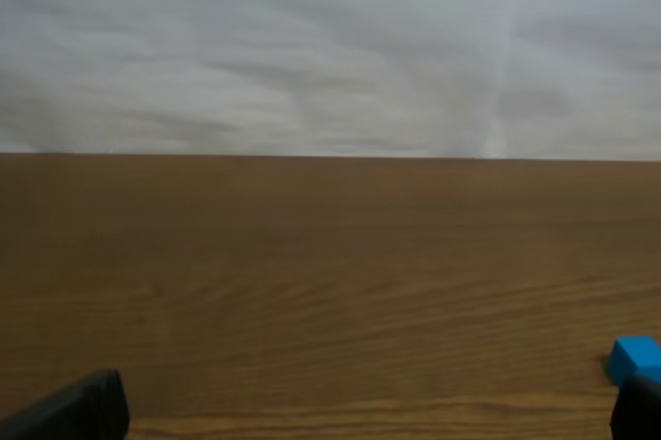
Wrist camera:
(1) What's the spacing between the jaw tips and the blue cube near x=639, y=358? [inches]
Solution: About 11.6 in
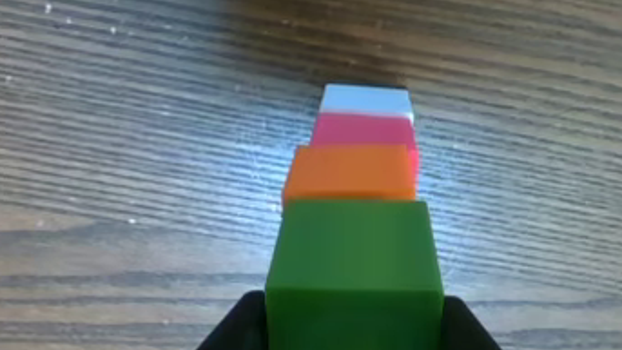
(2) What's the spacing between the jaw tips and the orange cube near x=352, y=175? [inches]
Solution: About 1.2 in
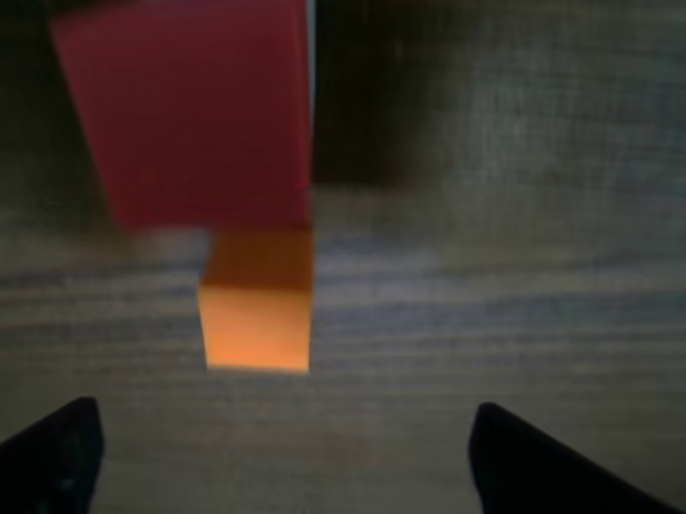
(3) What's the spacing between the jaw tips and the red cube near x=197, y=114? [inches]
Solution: About 2.7 in
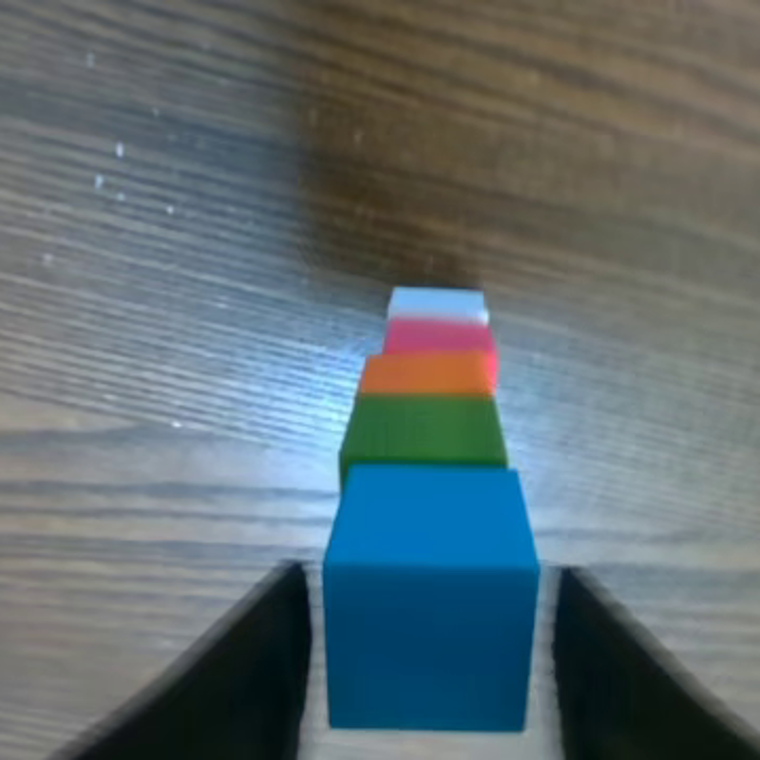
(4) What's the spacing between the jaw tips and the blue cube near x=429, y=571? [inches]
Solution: About 0.7 in
